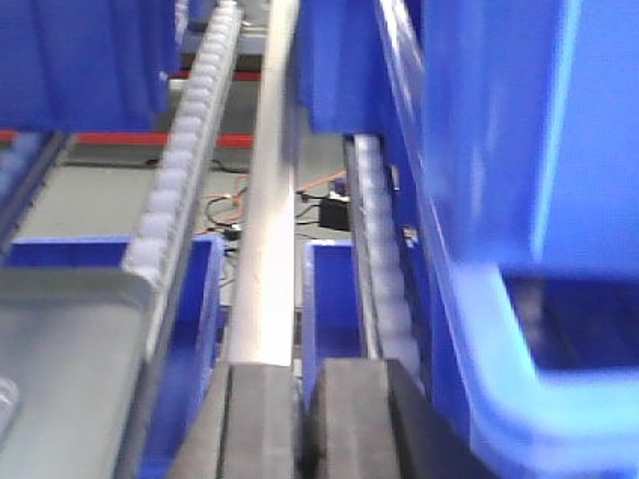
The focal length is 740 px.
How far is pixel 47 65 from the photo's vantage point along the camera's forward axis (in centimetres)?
65.9

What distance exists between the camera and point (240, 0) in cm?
110.2

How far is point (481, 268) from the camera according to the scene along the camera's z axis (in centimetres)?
25.3

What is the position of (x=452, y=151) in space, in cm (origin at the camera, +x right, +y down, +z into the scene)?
(4.4, -2.9, 24.5)

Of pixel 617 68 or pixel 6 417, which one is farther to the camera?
pixel 6 417

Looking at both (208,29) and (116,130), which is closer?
(116,130)

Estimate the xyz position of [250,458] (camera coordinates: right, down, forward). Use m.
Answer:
(-0.008, 0.026, 0.091)

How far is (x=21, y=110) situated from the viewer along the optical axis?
68.3cm

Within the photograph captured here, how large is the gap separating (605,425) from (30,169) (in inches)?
23.28

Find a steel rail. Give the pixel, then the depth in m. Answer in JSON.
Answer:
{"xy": [265, 264], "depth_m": 0.495}

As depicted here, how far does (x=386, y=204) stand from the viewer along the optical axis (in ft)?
2.02

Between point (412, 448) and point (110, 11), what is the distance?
61.7 centimetres

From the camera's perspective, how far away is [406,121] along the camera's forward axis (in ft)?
1.36

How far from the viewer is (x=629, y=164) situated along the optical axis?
0.23m

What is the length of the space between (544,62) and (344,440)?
6.27 inches

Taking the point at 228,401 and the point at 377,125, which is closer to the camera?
the point at 228,401

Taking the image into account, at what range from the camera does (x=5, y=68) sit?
2.163 ft
